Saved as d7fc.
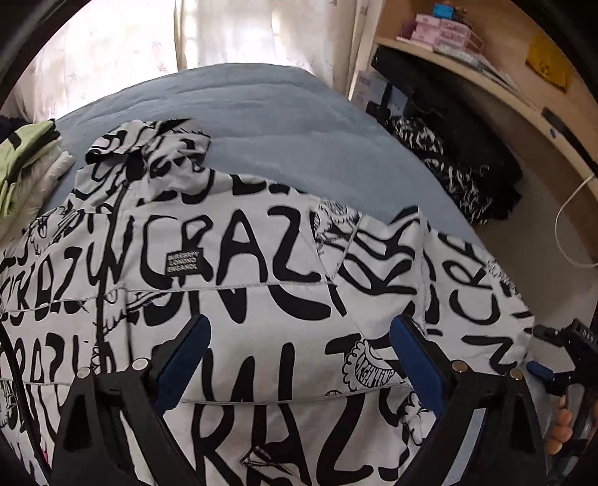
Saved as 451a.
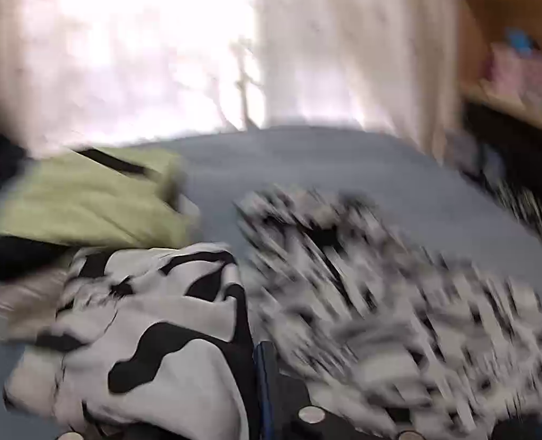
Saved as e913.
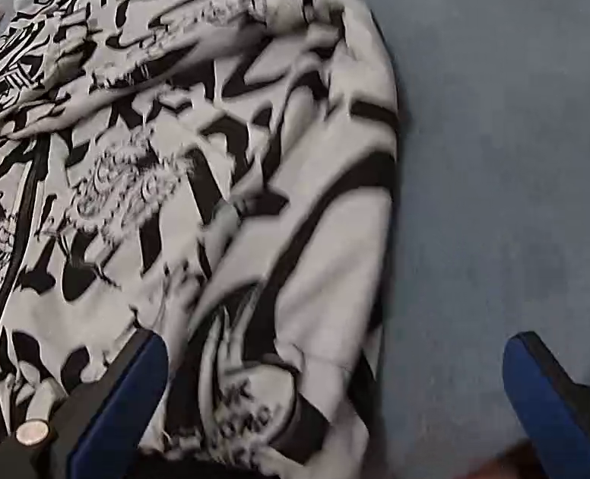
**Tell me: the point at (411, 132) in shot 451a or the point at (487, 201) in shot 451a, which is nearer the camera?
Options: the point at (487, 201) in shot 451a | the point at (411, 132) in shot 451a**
the point at (487, 201) in shot 451a

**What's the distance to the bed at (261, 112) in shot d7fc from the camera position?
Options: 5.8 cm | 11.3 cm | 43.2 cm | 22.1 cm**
43.2 cm

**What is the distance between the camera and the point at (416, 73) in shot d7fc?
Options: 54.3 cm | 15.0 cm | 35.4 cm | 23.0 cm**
54.3 cm

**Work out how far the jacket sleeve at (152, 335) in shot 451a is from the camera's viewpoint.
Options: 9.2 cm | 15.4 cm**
9.2 cm

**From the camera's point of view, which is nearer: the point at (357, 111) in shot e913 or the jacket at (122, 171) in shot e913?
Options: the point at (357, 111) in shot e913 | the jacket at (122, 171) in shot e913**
the point at (357, 111) in shot e913

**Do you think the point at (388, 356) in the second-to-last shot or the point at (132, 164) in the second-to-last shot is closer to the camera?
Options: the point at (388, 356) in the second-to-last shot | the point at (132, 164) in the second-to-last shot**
the point at (388, 356) in the second-to-last shot

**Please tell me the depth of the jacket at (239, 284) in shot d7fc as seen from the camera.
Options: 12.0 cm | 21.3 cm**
21.3 cm

